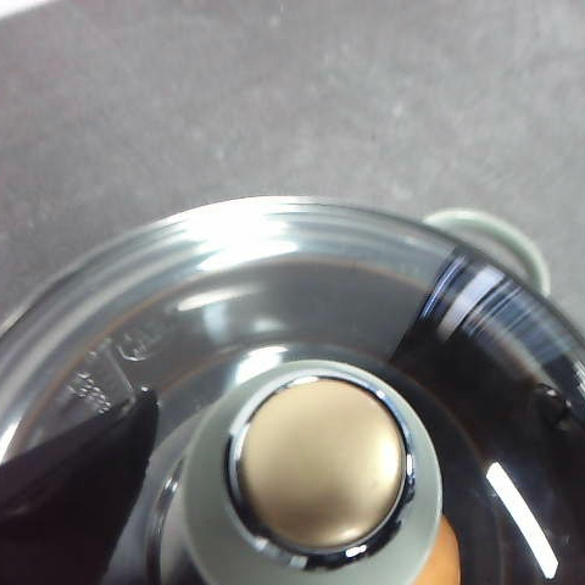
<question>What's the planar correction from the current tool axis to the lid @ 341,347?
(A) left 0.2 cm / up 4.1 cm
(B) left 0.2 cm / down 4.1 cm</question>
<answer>B</answer>
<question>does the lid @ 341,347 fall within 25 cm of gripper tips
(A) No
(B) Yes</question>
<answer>B</answer>
